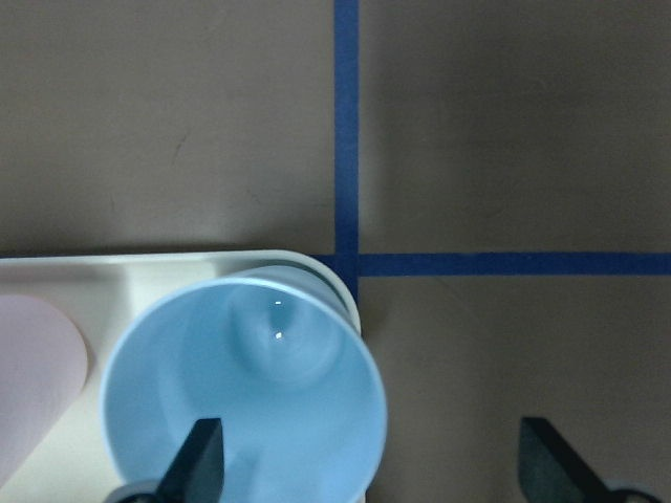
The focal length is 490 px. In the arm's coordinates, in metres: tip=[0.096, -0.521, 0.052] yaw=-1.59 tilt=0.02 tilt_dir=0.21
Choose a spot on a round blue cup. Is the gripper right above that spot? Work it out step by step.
Round blue cup: at (259, 350)
Spot straight below the gripper: (375, 427)
Gap right in the image ≈ -0.047 m
Gap up in the image ≈ 0.011 m
Image right, in the arm's axes = (cos(yaw), sin(yaw)) = (cos(-1.59), sin(-1.59)) = (-0.019, -1.000)
Image up, in the arm's axes = (-sin(yaw), cos(yaw)) = (1.000, -0.019)
Move = gap right × image right + gap up × image up = -0.047 × (-0.019, -1.000) + 0.011 × (1.000, -0.019) = (0.012, 0.047) m
New position = tip + move = (0.096, -0.521) + (0.012, 0.047) = (0.108, -0.474) m
Distance to move = √(0.012² + 0.047²) = 0.049 m
Lined up (within 0.02 m)? 0.049 ≥ 0.02, so no
